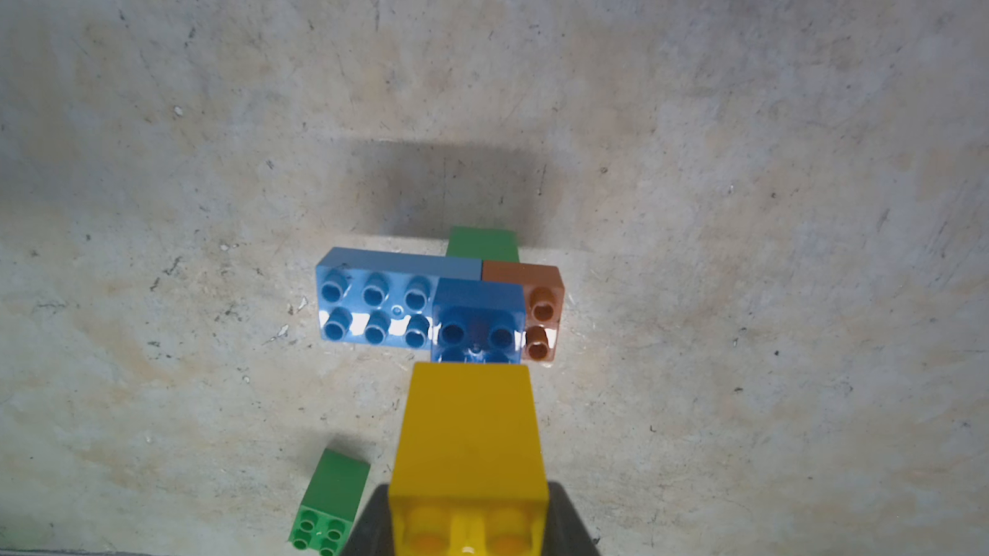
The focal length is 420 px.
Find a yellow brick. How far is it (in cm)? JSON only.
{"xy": [469, 492], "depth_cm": 8.3}
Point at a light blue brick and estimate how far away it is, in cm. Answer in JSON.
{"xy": [377, 288], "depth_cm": 15.9}
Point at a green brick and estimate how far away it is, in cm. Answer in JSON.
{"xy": [328, 507], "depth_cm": 24.0}
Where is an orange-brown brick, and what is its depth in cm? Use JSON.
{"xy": [539, 278], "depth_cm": 16.4}
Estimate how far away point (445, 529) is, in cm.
8.3
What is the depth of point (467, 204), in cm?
20.9
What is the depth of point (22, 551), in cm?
32.7
